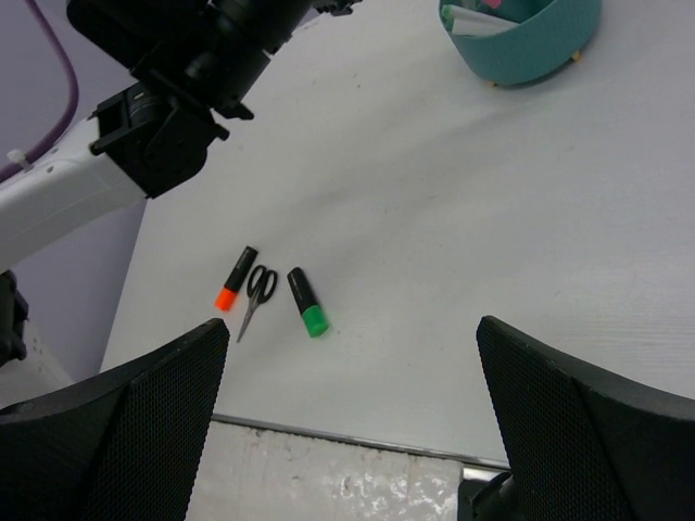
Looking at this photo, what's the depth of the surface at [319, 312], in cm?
~53.3 centimetres
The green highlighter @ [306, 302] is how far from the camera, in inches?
~21.4 inches
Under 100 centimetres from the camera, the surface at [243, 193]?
yes
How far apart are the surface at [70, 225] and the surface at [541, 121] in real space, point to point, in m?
~0.452 metres
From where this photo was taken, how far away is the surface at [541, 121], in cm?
~44.7 centimetres
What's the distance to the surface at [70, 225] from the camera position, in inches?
~13.0 inches
